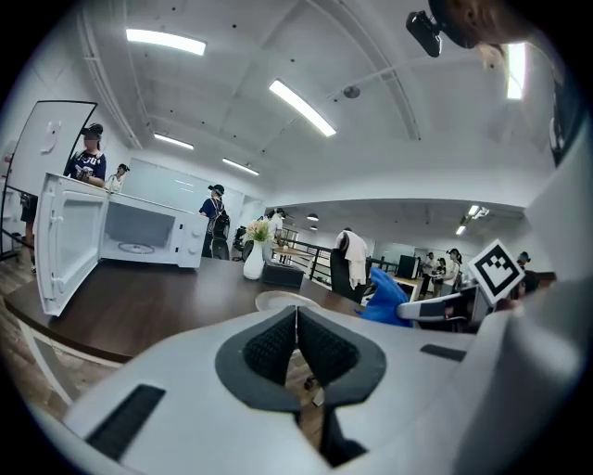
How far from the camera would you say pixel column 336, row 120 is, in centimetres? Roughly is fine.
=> 246 cm.
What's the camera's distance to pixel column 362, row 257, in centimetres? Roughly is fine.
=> 104 cm.
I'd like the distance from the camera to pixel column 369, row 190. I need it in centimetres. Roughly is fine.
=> 265 cm.
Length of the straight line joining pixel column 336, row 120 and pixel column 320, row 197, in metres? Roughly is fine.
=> 1.95 m.
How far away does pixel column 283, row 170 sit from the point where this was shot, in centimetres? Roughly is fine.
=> 538 cm.
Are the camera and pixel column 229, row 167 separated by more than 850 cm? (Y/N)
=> N.
